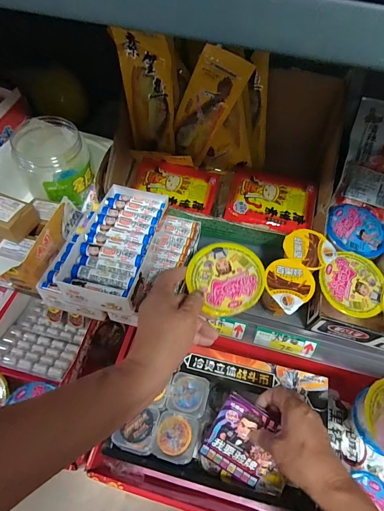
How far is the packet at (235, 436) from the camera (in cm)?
41.1
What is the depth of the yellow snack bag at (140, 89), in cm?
47.1
